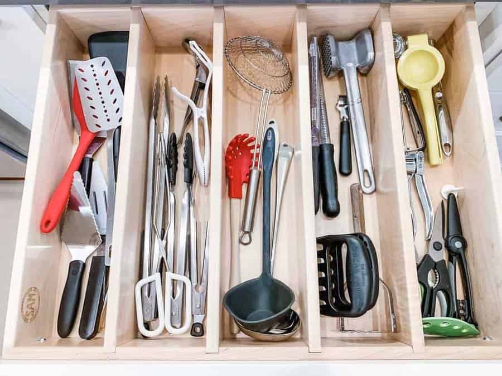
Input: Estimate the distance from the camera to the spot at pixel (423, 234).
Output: 41.3 inches
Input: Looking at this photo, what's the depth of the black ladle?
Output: 39.6 inches
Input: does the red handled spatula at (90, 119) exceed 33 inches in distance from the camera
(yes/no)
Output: yes
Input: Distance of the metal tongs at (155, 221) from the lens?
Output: 40.9 inches
